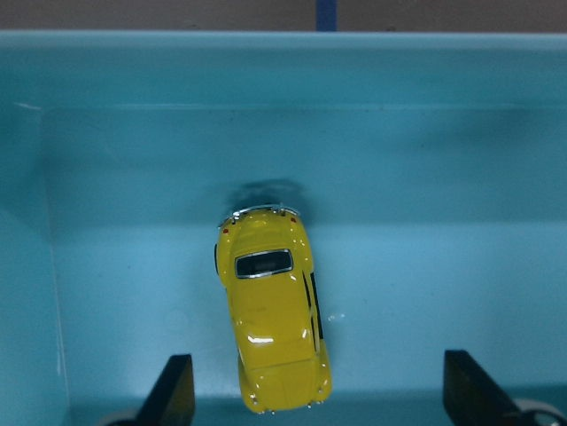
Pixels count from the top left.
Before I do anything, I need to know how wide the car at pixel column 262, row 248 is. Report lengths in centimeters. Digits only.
4.1

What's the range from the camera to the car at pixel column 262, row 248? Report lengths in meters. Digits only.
0.185

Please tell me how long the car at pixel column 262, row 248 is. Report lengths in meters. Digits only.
0.104

